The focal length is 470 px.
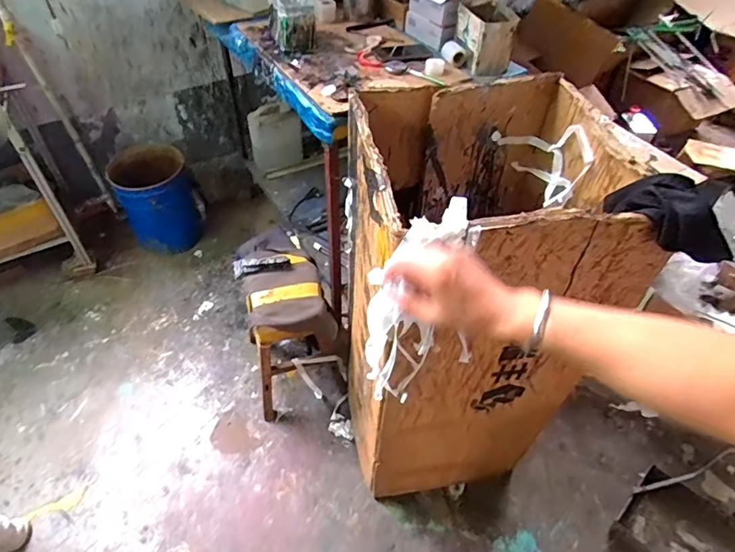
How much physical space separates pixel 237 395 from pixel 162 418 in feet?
0.763

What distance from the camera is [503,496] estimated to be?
126.1 centimetres

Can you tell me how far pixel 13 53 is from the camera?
4.697 ft

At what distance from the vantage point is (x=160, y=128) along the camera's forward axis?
1.809 metres

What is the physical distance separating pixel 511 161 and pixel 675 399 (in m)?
0.705

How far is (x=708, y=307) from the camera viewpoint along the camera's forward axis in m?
1.576

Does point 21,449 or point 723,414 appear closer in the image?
point 723,414

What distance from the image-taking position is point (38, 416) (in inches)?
55.58

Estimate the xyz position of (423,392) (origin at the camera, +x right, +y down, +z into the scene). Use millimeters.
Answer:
(105, 224, 908)

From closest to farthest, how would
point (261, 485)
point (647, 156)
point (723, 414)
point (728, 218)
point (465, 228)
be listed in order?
point (723, 414)
point (465, 228)
point (261, 485)
point (647, 156)
point (728, 218)

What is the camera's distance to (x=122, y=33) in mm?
1601

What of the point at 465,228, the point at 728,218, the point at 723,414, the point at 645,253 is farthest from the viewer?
the point at 728,218

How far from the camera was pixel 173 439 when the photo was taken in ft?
4.452

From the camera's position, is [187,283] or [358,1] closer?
[358,1]

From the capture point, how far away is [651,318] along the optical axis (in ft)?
1.315

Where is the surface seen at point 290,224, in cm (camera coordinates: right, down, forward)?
(-28.4, -18.8, 168.5)

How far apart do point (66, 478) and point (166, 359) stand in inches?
16.94

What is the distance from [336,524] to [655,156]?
1.497m

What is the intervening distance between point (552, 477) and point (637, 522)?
0.221 meters

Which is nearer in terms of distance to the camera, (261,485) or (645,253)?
(645,253)

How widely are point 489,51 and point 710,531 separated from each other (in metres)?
1.327

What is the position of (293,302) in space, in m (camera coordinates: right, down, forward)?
(-0.189, 0.066, 1.175)

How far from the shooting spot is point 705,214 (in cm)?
65.0
